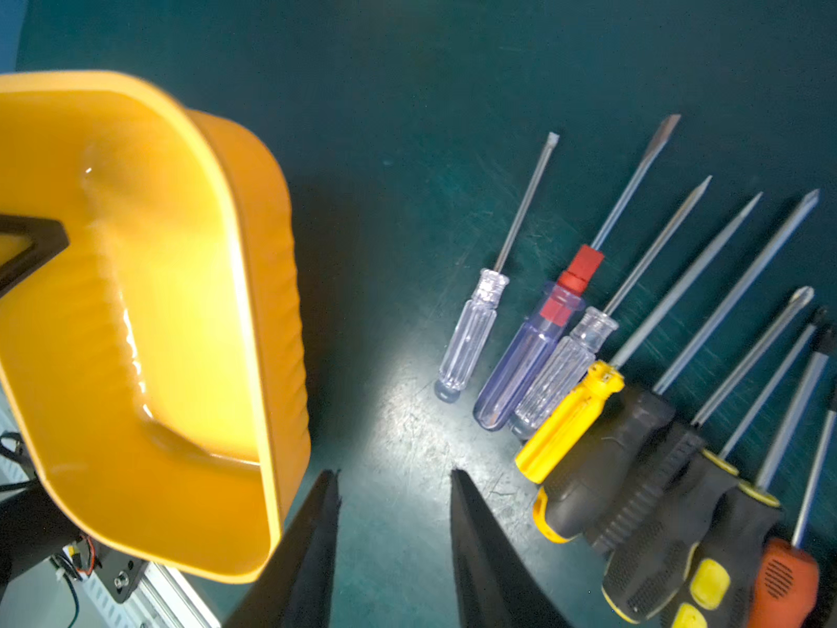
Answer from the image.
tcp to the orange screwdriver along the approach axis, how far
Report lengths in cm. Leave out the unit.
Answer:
2.1
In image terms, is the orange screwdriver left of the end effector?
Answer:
no
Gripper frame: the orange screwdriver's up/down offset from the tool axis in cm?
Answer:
down by 8.5
